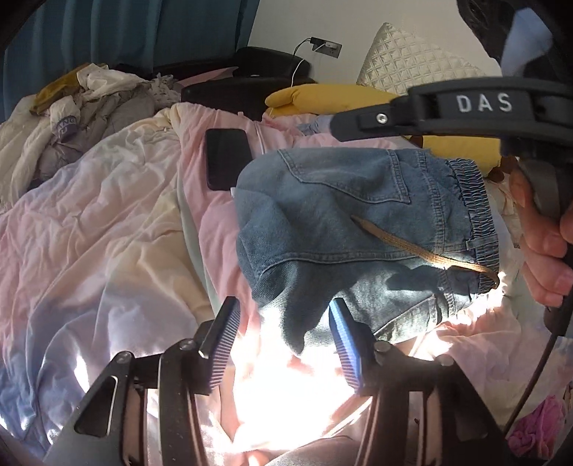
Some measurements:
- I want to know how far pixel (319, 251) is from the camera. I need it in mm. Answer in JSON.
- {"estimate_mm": 194}
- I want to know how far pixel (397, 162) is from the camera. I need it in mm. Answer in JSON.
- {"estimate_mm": 276}
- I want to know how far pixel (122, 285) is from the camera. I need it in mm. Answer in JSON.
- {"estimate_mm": 198}
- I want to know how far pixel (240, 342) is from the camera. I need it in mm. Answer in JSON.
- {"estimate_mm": 208}
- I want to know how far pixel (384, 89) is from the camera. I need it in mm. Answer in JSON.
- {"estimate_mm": 731}
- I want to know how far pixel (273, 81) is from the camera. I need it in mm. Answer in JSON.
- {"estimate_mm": 810}
